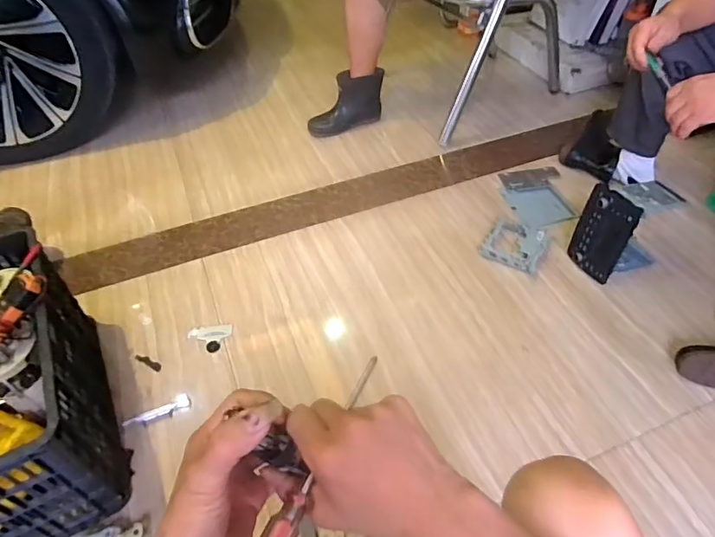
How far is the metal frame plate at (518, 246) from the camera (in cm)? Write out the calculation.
Opposite edges: (486, 235), (544, 254)
Physical size ≈ 15.2 cm
Size in pixels = √((544 - 486)² + (254 - 235)²) = 61 px
Focal length ≈ 490 px
Depth = focal length × physical size / size in pixels = 490 × 15.2 / 61 = 122.1 cm
